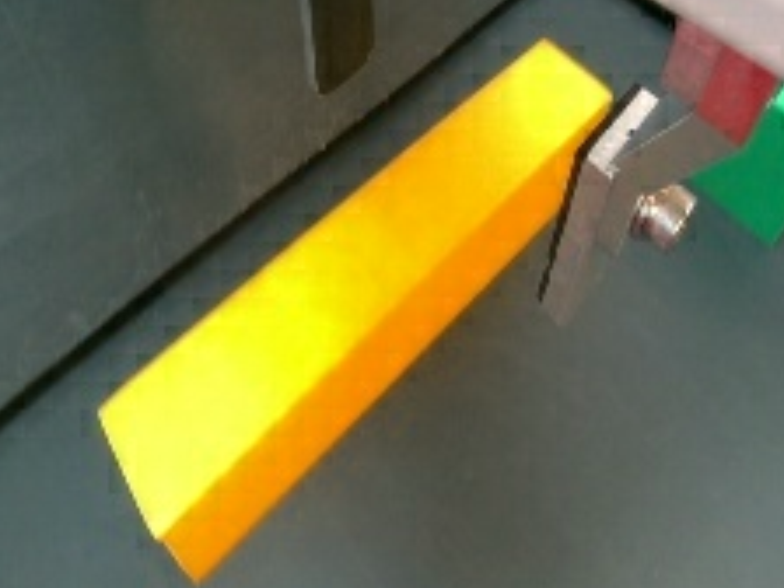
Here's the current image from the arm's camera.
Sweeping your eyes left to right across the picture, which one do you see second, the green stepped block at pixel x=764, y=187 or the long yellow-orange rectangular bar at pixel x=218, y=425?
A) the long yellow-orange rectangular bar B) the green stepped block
B
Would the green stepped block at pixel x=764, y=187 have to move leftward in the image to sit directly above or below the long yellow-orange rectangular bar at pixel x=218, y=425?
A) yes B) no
A
